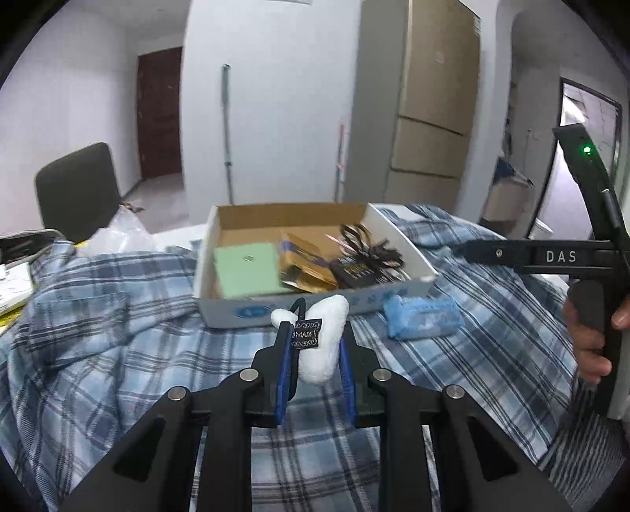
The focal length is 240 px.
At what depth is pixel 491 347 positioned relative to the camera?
0.205 metres

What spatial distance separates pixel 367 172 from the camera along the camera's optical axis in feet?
3.907

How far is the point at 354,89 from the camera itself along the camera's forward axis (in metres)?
1.110

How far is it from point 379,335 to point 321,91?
134.9 cm

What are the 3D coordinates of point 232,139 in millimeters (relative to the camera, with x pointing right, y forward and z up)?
(-435, 1099, 666)

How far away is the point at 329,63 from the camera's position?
0.992 metres

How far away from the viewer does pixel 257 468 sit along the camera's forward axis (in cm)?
11.3

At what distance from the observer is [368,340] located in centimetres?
21.3

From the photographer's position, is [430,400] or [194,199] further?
[194,199]

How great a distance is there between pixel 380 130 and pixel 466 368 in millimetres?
1111

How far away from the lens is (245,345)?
19.8cm

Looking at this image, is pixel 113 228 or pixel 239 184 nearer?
pixel 113 228

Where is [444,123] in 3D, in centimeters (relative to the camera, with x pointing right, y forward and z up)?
(62.1, 88.5, 68.2)

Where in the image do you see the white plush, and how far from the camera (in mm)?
(321, 347), 102 mm

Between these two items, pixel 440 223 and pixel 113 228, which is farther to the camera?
pixel 440 223

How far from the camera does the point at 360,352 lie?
9.0cm

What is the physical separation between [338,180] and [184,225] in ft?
4.962

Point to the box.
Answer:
(315, 299)

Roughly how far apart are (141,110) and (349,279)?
413.9 cm
